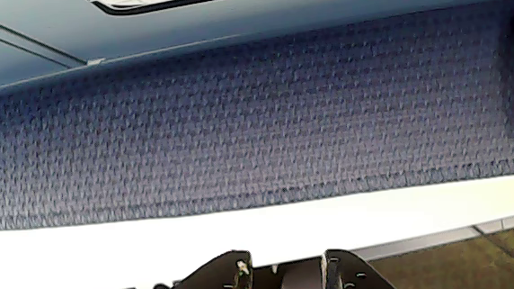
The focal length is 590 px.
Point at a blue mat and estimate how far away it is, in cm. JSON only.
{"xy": [234, 121], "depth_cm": 33.0}
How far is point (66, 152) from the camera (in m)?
0.336
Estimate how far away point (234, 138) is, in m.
0.331
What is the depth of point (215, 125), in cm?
33.1
